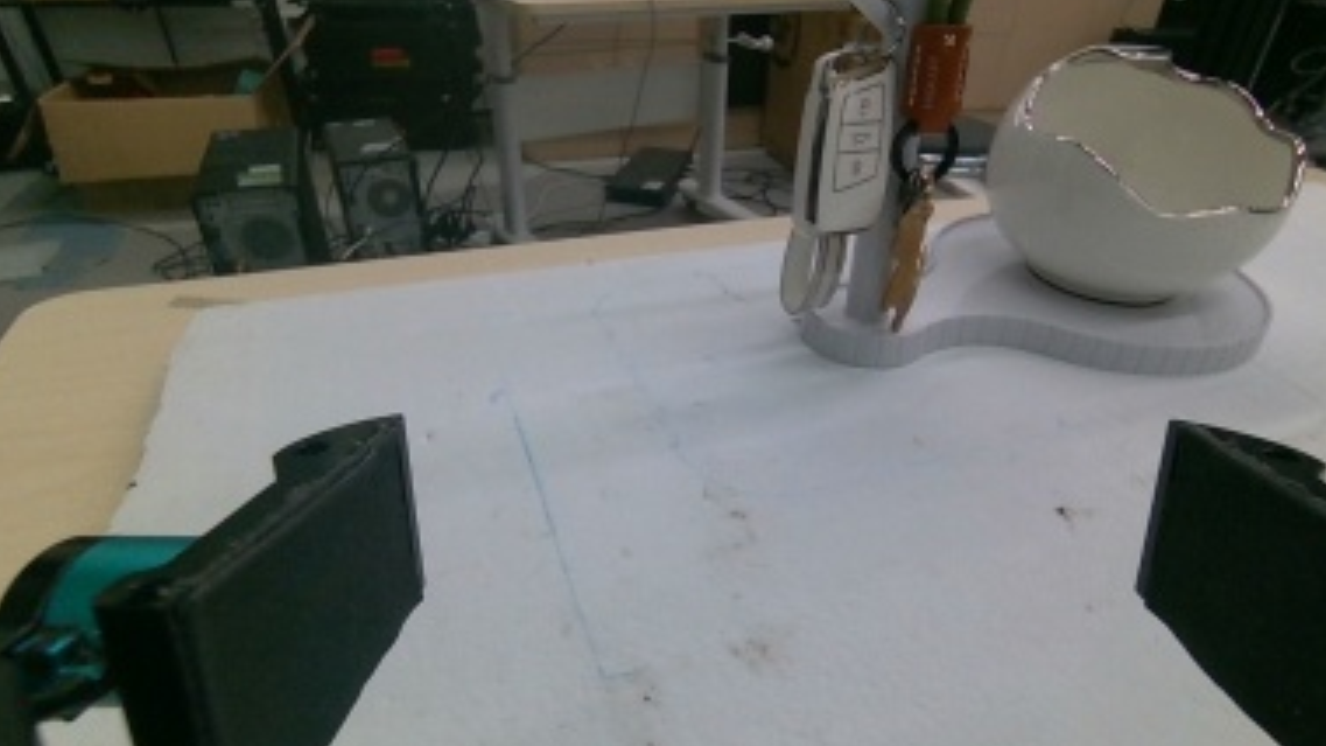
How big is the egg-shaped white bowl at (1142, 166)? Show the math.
Real span ≈ 12.8 cm
Opposite edges: (1002, 120), (1270, 241)
Span in pixels = √((1270 - 1002)² + (241 - 120)²) = 294 px
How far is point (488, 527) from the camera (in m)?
0.25
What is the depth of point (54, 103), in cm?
187.7
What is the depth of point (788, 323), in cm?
36.9
